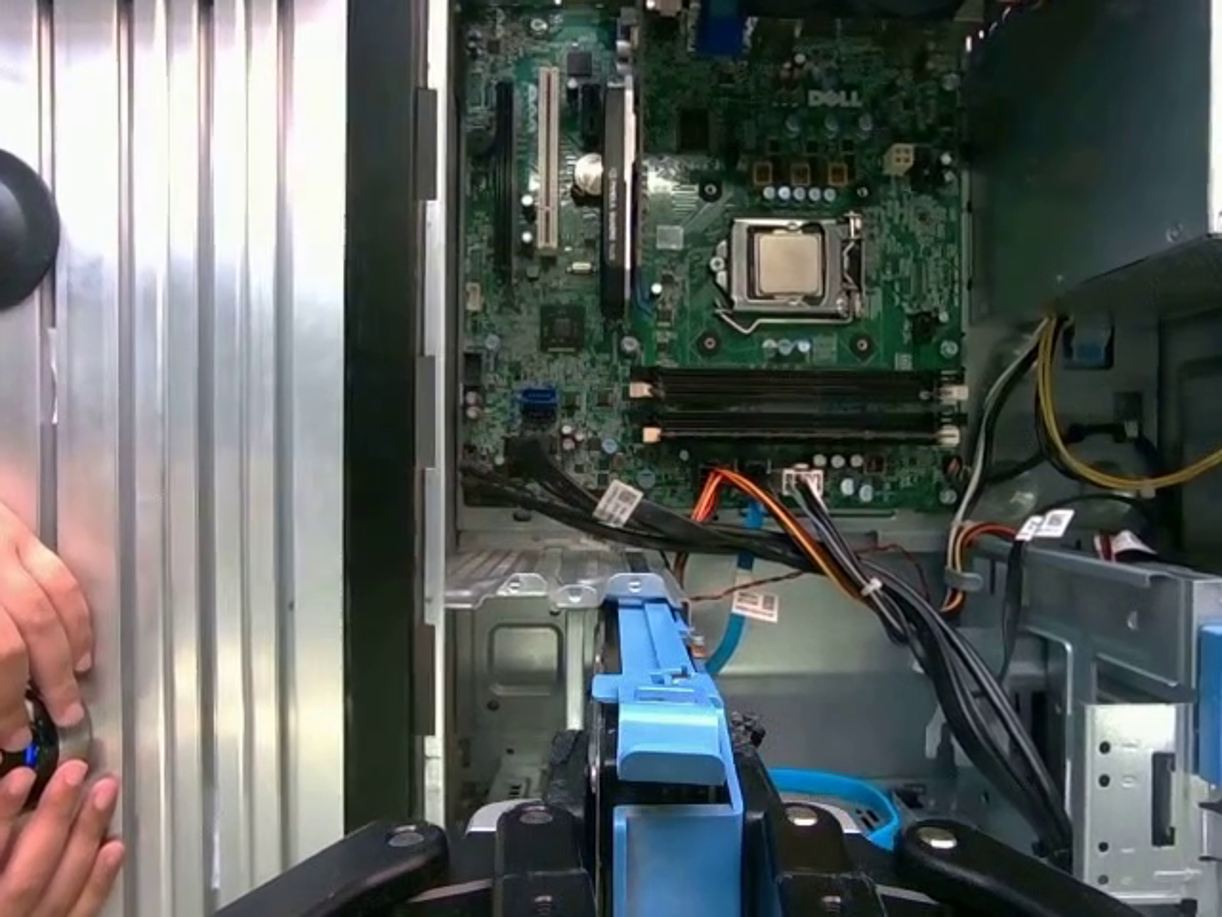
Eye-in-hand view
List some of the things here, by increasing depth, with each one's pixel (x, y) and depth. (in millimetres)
- blue cable: [736, 627], 322 mm
- yellow cable: [1049, 339], 354 mm
- black round object: [44, 751], 355 mm
- silver CPU processor: [804, 270], 363 mm
- black round object: [480, 142], 363 mm
- green motherboard: [680, 260], 366 mm
- black cable bundle: [1075, 434], 378 mm

